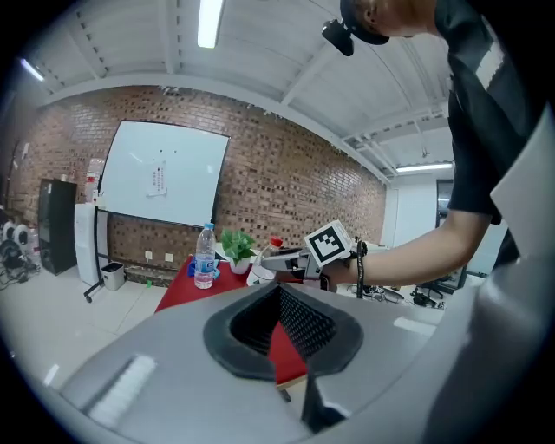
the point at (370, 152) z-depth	2448mm
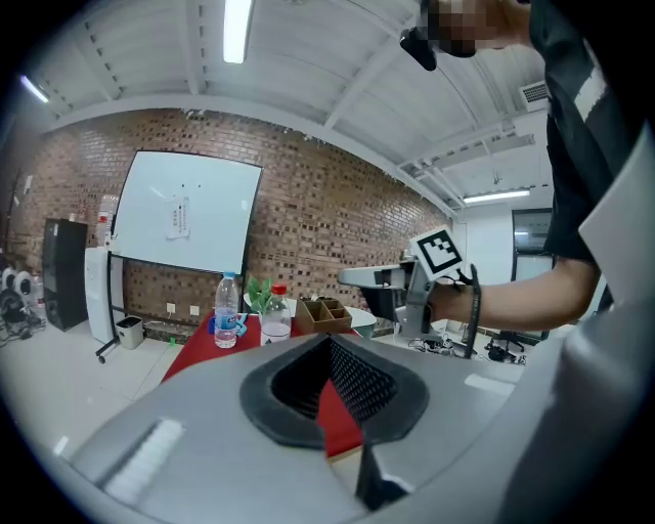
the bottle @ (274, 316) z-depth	302mm
